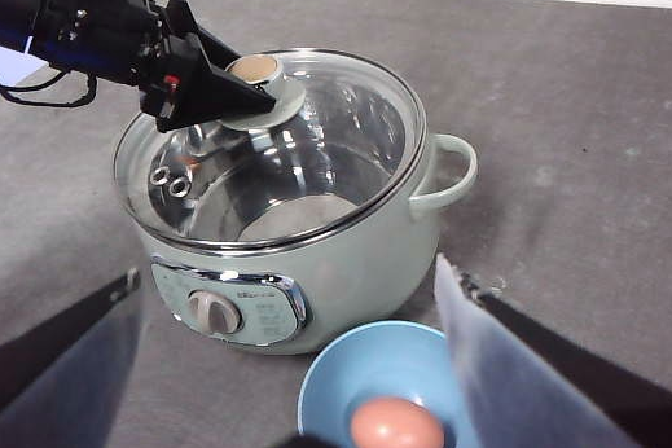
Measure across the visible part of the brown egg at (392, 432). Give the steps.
Real span ≈ 5.7 cm
Opposite edges: (351, 422), (443, 445)
Span in the image = √((443 − 351)² + (445 − 422)²) = 95 px
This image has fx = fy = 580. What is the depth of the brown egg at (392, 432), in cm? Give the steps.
Depth = focal length × real span / span in the image = 580 × 5.7 / 95 = 34.8 cm
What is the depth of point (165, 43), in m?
0.351
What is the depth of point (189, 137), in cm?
48.6
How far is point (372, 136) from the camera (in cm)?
48.8
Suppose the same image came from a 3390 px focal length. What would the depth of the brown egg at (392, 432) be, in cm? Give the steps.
Depth = focal length × real span / span in the image = 3390 × 5.7 / 95 = 203.4 cm
